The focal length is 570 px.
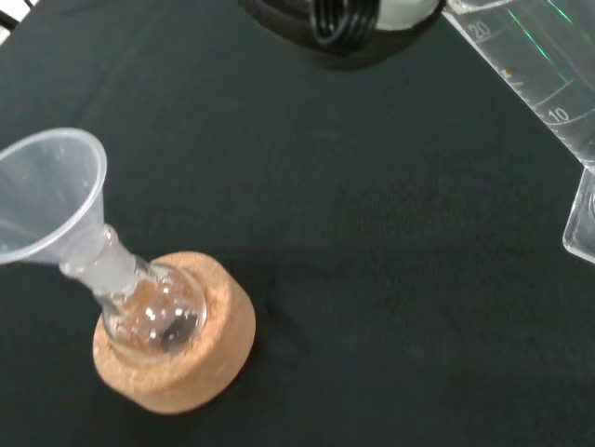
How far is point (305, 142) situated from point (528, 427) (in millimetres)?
223

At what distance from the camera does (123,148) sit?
0.451 m

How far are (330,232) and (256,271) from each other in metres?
0.049

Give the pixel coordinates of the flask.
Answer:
(152, 311)

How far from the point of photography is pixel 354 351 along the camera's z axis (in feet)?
0.905

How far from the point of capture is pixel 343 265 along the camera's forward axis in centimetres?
30.9

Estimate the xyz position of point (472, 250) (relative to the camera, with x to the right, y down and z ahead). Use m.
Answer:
(0.087, 0.013, 0.287)

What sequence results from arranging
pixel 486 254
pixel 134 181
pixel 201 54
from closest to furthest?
1. pixel 486 254
2. pixel 134 181
3. pixel 201 54

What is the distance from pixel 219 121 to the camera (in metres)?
0.430

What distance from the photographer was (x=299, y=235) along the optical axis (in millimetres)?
333

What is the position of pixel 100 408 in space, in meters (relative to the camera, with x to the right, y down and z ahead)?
(-0.108, 0.099, 0.310)

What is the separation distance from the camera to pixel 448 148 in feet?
1.093

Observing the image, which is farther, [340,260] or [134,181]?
[134,181]

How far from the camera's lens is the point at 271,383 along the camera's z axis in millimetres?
282

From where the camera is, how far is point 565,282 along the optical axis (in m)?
0.260

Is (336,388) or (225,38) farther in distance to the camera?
(225,38)

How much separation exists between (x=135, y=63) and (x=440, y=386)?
0.414 m

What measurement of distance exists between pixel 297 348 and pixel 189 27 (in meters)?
0.366
